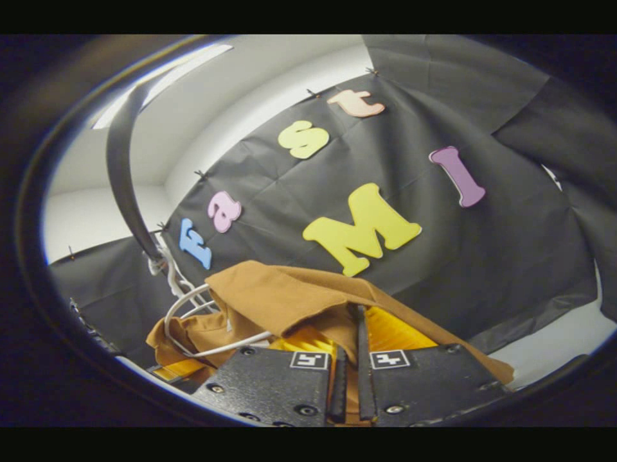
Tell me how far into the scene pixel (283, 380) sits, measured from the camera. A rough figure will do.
Its depth is about 6 cm.
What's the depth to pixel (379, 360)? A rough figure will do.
Maybe 6 cm.
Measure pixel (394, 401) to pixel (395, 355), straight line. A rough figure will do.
About 3 cm, straight-line.
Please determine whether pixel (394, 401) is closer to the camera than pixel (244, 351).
Yes.
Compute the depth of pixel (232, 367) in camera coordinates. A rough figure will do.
Close to 6 cm.
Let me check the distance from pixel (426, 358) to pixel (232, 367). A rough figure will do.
Approximately 8 cm.
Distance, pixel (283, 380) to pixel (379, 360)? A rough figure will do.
About 4 cm, straight-line.
